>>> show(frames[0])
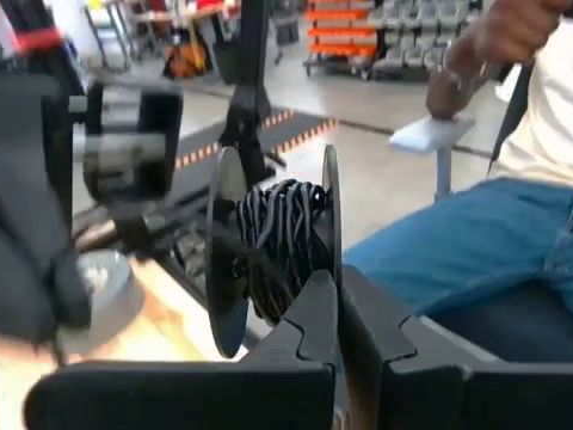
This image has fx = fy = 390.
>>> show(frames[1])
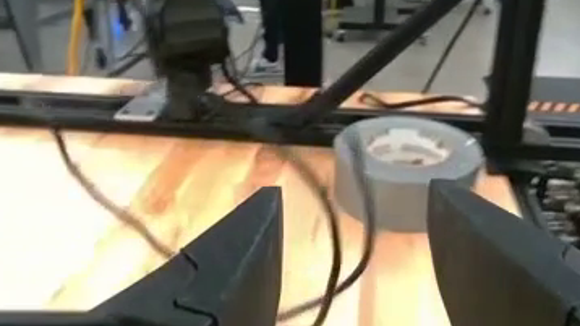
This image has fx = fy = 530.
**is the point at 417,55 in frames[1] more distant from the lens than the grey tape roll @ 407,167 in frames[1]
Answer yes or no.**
Yes.

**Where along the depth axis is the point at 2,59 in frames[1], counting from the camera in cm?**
320.2 centimeters.

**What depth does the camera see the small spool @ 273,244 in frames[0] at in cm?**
12.3 centimeters.

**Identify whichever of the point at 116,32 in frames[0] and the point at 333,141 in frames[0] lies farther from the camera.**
The point at 116,32 in frames[0].

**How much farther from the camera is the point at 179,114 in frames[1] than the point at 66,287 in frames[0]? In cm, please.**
54.6 centimeters.

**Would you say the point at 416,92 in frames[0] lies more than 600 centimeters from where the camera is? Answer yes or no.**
No.

